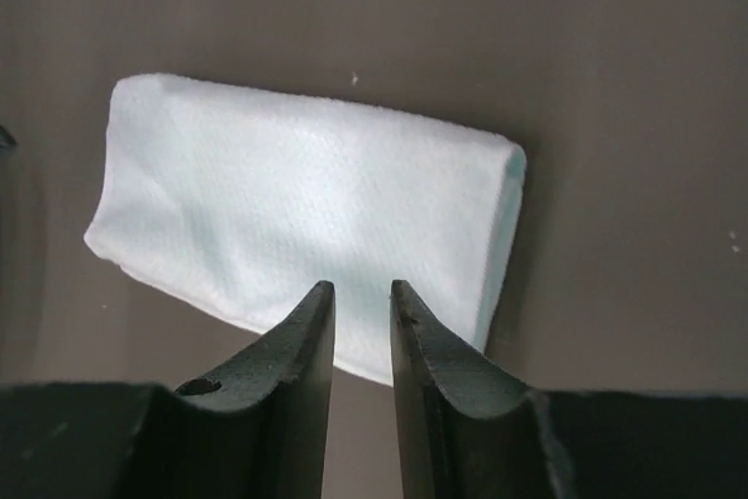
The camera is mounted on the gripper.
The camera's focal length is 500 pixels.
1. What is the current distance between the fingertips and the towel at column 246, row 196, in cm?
13.8 cm
